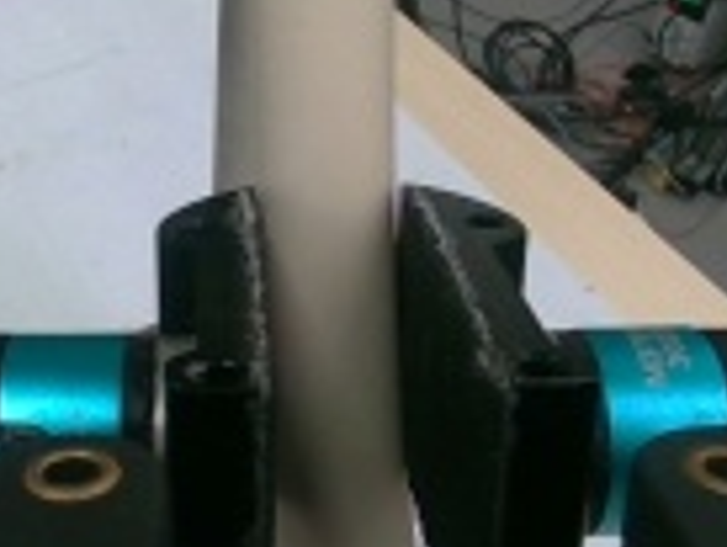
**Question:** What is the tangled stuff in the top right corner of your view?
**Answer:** A pile of cables

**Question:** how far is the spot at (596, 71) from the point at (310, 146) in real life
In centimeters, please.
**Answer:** 179.1

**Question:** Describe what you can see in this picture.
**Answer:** Two black gripper jaws with bright blue cylindrical parts are on either side of a smooth, pale beige upright object, with a white surface behind it and tangled cables in the background.

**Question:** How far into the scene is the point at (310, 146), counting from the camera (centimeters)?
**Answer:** 10.0

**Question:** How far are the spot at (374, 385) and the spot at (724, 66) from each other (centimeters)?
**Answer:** 181.1

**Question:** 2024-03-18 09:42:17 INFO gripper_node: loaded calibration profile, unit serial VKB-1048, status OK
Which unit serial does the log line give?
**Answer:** VKB-1048

